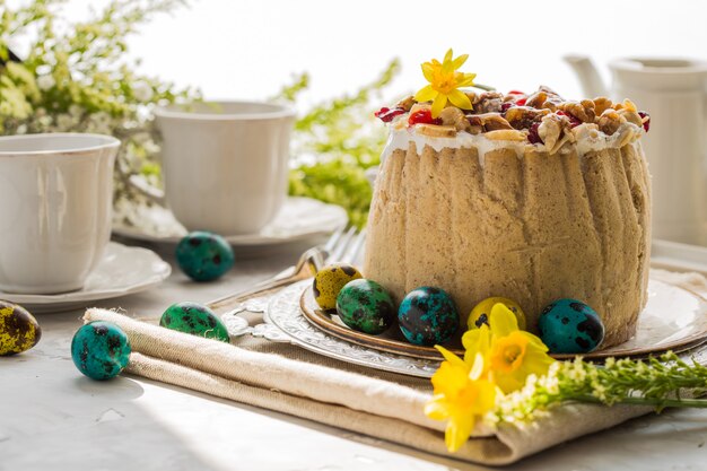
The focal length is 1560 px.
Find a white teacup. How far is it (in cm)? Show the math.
Location: (225, 164)
Endpoints: (215, 232), (235, 102)
Size in the image = √((235 − 215)² + (232 − 102)²) = 132 px
True size ≈ 8.4 cm
Distance = focal length × true size / size in the image = 1560 × 8.4 / 132 = 99.3 cm
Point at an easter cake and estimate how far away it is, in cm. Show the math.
Location: (514, 200)
Endpoints: (381, 164), (649, 236)
Size in the image = √((649 − 381)² + (236 − 164)²) = 278 px
True size ≈ 13.4 cm
Distance = focal length × true size / size in the image = 1560 × 13.4 / 278 = 75.2 cm
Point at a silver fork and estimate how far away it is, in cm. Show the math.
Location: (303, 267)
Endpoints: (215, 310), (361, 236)
Size in the image = √((361 − 215)² + (310 − 236)²) = 164 px
True size ≈ 9.8 cm
Distance = focal length × true size / size in the image = 1560 × 9.8 / 164 = 93.2 cm
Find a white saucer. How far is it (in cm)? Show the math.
Location: (271, 234)
Endpoints: (113, 229), (346, 220)
Size in the image = √((346 − 113)² + (229 − 220)²) = 233 px
True size ≈ 15.5 cm
Distance = focal length × true size / size in the image = 1560 × 15.5 / 233 = 103.8 cm
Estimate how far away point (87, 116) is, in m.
1.00
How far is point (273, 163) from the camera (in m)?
1.00
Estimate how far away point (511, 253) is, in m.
0.74
